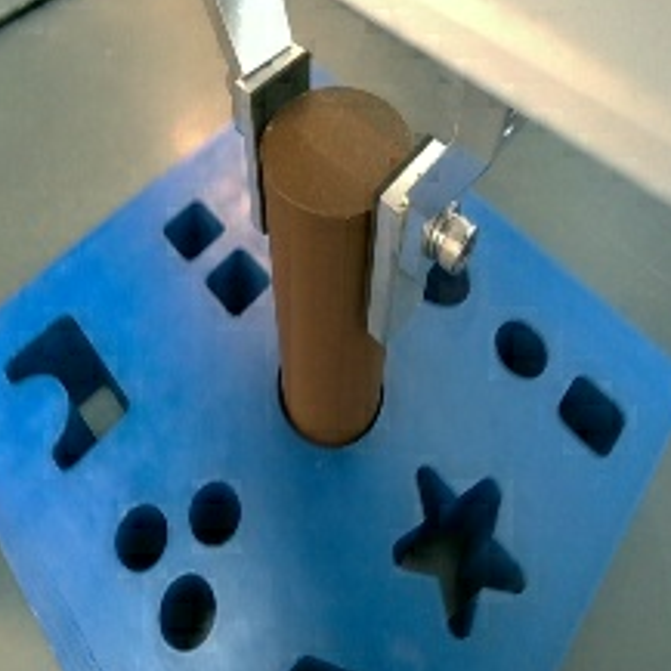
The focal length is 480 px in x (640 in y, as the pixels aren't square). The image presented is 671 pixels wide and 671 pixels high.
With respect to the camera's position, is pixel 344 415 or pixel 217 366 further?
pixel 217 366

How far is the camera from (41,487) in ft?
0.556

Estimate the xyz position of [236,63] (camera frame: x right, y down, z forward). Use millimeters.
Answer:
(-26, -53, 125)

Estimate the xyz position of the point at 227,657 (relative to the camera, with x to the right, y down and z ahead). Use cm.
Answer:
(-3.5, 7.8, 15.2)

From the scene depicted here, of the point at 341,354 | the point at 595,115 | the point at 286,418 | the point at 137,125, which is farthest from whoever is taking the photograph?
the point at 137,125

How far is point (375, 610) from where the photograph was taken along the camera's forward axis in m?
0.161

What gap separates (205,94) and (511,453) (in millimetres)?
286

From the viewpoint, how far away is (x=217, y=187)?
238mm

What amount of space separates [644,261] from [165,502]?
296 millimetres

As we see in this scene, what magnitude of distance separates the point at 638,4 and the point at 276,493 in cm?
14.6

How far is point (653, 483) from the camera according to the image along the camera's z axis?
243mm

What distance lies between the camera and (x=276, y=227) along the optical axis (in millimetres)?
125

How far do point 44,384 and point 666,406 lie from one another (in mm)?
253

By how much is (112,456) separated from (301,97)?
120 mm

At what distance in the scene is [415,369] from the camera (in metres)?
0.202

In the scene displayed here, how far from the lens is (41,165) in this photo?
313 millimetres

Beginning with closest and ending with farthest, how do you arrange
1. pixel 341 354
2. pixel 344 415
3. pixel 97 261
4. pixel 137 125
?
1. pixel 341 354
2. pixel 344 415
3. pixel 97 261
4. pixel 137 125

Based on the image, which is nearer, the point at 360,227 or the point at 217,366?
the point at 360,227

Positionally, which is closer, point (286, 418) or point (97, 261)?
point (286, 418)

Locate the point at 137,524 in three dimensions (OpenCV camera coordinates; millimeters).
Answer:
(-74, 53, 174)

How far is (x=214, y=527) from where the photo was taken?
0.626 feet

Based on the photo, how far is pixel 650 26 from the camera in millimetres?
67

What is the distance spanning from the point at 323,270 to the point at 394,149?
0.029 meters
